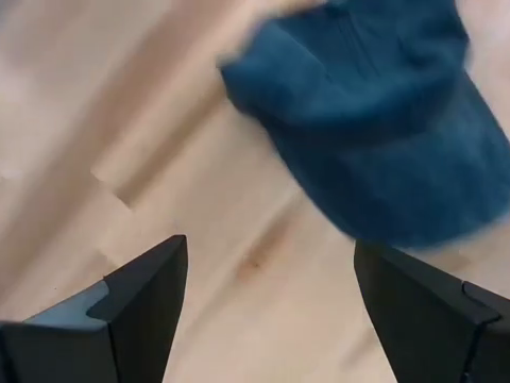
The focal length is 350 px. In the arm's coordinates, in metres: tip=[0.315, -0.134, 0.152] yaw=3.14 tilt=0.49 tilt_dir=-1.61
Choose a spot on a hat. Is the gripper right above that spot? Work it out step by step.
Hat: pixel (380, 127)
Where the gripper would land: (256, 248)
Error right in the picture ≈ 0.077 m
Error up in the picture ≈ 0.076 m
Picture right, in the arm's axes = (cos(yaw), sin(yaw)) = (cos(3.14), sin(3.14)) = (-1.000, 0.002)
Picture up, in the arm's axes = (-sin(yaw), cos(yaw)) = (-0.002, -1.000)
Move = error right × picture right + error up × picture up = 0.077 × (-1.000, 0.002) + 0.076 × (-0.002, -1.000) = (-0.077, -0.076) m
New position = tip + move = (0.315, -0.134) + (-0.077, -0.076) = (0.238, -0.210) m
Length of the move = √((-0.077)² + (-0.076)²) = 0.108 m
Lined up (within 0.02 m)? 0.108 ≥ 0.02, so no
